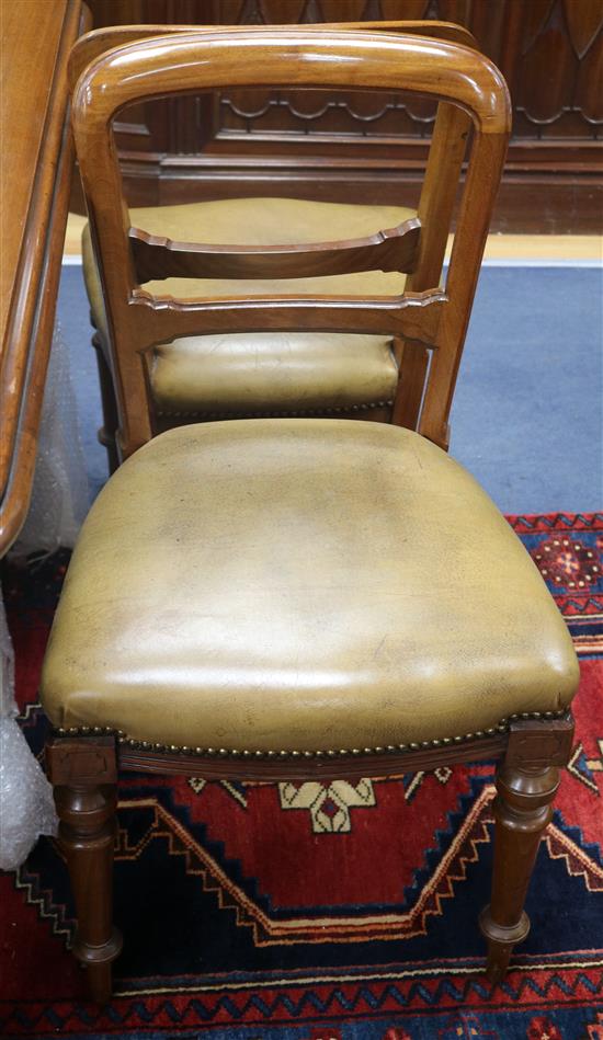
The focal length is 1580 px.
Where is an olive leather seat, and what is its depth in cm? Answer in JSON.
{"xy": [300, 594], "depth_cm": 151.9}
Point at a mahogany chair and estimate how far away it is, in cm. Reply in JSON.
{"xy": [298, 528], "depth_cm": 159.4}
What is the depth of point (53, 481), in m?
2.22
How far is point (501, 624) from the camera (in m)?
1.51
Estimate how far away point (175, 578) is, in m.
1.53
